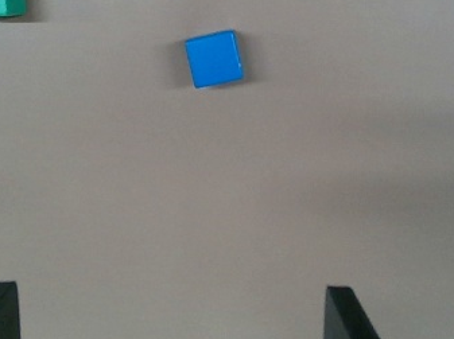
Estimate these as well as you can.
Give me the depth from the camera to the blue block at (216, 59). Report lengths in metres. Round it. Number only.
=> 0.52
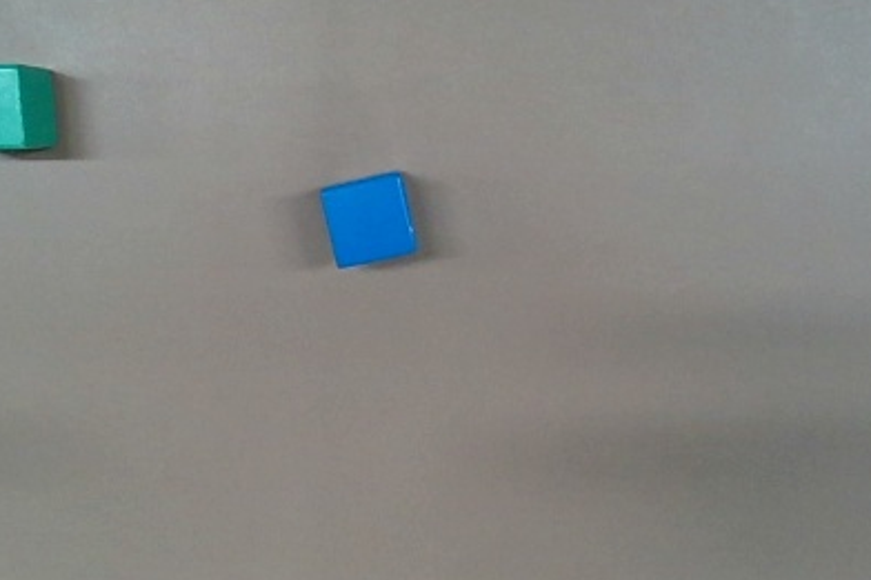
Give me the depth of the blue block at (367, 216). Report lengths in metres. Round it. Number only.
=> 0.52
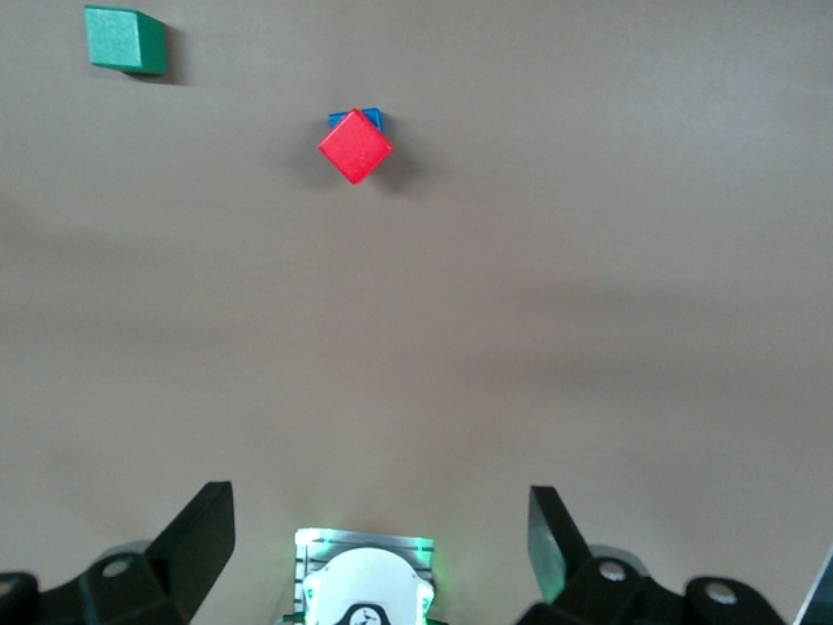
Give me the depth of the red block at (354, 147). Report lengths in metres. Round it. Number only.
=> 0.45
